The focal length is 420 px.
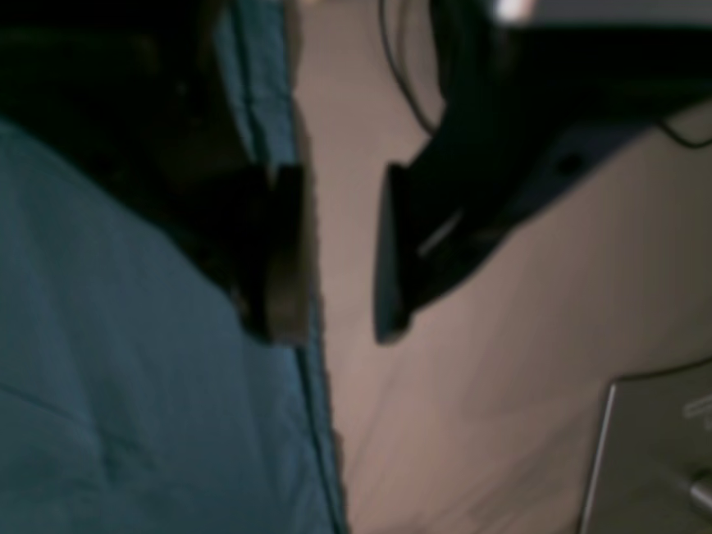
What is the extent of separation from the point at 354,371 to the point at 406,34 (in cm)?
26.1

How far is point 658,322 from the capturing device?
44.9 cm

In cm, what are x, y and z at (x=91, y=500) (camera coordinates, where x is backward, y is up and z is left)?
(-30.1, -16.6, 18.7)

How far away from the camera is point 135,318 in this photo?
0.945ft

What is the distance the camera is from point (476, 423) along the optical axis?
404 millimetres

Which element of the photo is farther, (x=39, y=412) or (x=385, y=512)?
(x=385, y=512)

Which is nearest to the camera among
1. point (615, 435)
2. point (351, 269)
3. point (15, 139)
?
point (15, 139)

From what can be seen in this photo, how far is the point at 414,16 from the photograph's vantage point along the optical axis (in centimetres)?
31.3

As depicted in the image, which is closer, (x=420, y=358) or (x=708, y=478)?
(x=420, y=358)

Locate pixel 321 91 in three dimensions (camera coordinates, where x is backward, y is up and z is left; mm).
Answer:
(-301, 123, 24)

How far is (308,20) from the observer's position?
290 millimetres

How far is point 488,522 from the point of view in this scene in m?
0.43

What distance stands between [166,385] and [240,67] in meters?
0.23

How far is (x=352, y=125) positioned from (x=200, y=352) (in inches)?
7.97

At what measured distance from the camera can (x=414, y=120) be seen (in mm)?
328

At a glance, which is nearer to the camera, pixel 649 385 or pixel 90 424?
pixel 90 424

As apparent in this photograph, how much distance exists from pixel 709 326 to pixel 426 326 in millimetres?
320

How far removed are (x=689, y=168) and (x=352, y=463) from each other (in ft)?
1.34

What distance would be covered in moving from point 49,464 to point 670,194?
0.55 metres

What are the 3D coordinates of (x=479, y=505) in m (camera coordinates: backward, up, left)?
(-0.422, -0.231, -0.118)

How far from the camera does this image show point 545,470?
44.2cm

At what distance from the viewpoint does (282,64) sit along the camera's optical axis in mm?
287

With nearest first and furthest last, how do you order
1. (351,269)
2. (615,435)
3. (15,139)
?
(15,139) < (351,269) < (615,435)
